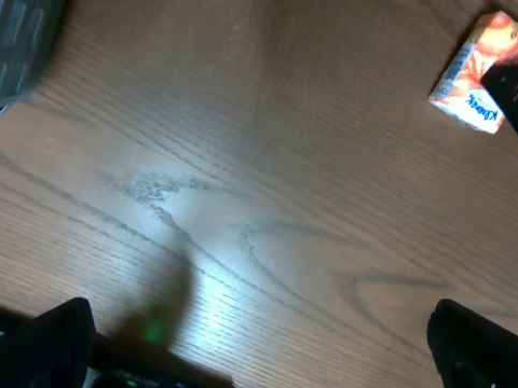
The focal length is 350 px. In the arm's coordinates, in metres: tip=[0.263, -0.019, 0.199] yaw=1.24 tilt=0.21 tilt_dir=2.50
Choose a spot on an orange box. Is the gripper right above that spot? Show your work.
Orange box: pixel (503, 43)
Spot straight below the gripper: (243, 169)
Gap right in the image ≈ 0.188 m
Gap up in the image ≈ 0.099 m
Image right, in the arm's axes = (cos(yaw), sin(yaw)) = (cos(1.24), sin(1.24)) = (0.325, 0.946)
Image up, in the arm's axes = (-sin(yaw), cos(yaw)) = (-0.946, 0.325)
Move = gap right × image right + gap up × image up = 0.188 × (0.325, 0.946) + 0.099 × (-0.946, 0.325) = (-0.033, 0.210) m
Goal = tip + move = (0.263, -0.019) + (-0.033, 0.210) = (0.230, 0.191) m
Distance to move = √((-0.033)² + 0.210²) = 0.213 m
Lined up (within 0.02 m)? 0.213 ≥ 0.02, so no
